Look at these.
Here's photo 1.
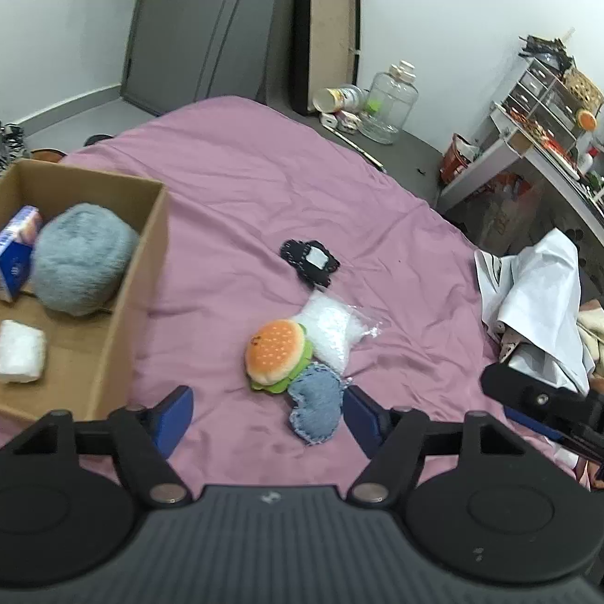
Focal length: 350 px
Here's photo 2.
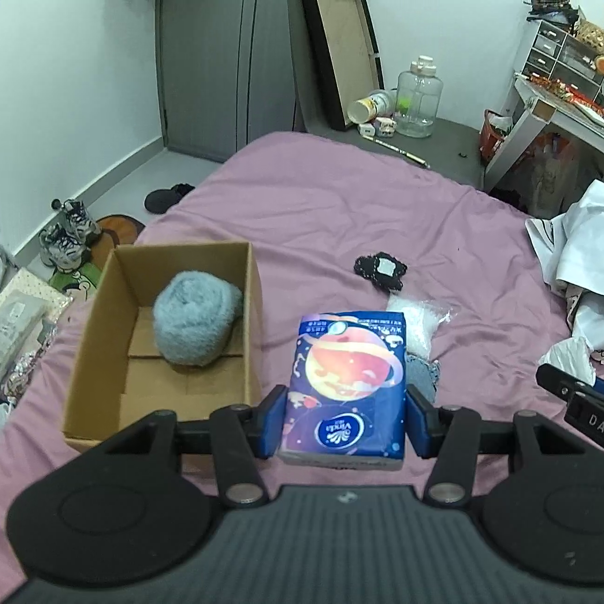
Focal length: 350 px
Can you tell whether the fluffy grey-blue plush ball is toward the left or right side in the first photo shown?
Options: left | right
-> left
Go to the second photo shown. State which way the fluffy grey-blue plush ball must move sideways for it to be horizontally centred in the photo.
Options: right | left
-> right
